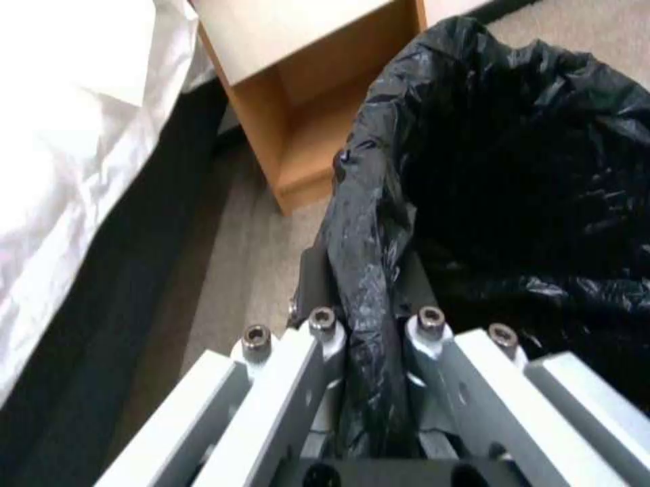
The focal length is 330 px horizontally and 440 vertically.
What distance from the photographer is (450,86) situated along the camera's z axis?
15.5cm

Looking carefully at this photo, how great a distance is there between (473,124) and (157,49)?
48.1cm

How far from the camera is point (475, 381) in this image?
72mm

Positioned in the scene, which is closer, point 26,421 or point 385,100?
point 385,100

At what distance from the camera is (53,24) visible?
343 mm

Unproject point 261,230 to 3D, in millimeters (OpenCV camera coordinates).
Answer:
(-159, -21, 845)

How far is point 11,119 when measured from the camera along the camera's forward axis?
1.043ft

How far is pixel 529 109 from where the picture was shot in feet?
0.555

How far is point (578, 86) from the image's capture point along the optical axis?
161mm

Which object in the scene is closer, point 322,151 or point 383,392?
point 383,392

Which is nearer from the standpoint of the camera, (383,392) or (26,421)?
(383,392)

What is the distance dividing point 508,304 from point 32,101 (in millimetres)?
459

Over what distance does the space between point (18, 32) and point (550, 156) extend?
1.573 ft

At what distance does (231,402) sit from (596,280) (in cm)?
23.1

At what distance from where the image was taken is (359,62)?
0.934 meters

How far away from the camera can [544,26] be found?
854 millimetres

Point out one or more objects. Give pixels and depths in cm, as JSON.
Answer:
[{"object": "trash bin", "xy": [515, 176], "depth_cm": 19.1}]

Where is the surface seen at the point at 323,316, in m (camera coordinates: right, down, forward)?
(0.000, 0.017, 0.097)
